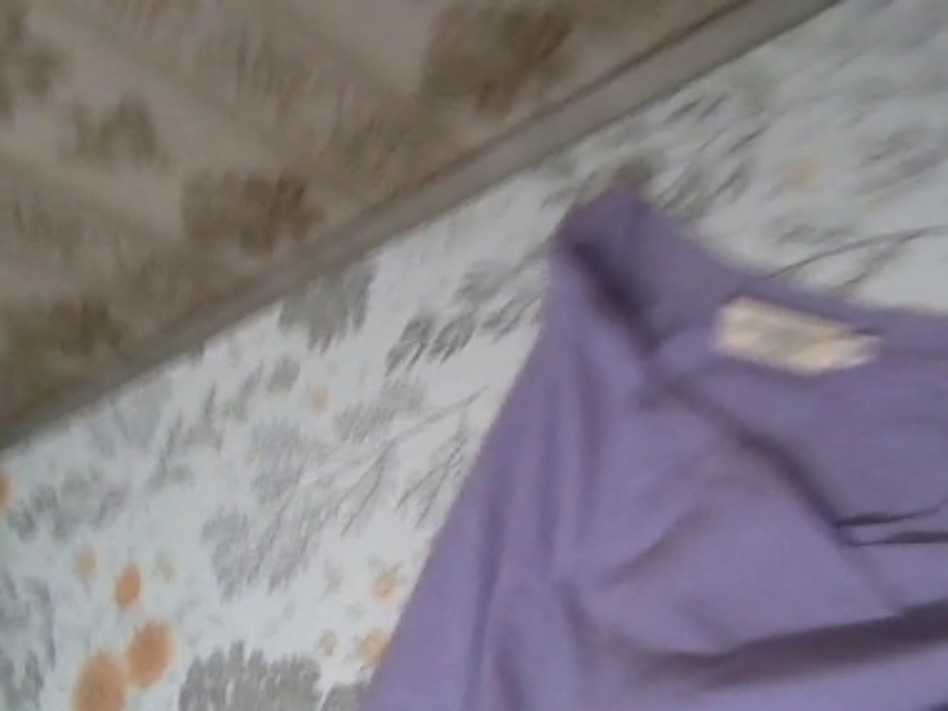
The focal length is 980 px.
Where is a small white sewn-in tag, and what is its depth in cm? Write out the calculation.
Pixel: (766, 334)
Opposite edges: (718, 320), (864, 361)
Span in pixels = sqrt((864 - 718)^2 + (361 - 320)^2) = 152 px
Actual span: about 5.4 cm
Depth = focal length * actual span / span in pixels = 980 * 5.4 / 152 = 34.8 cm
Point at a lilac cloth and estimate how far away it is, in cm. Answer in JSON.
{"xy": [744, 614], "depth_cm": 32.4}
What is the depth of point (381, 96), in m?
0.398
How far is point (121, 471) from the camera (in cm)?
50.5
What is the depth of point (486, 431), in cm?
39.0
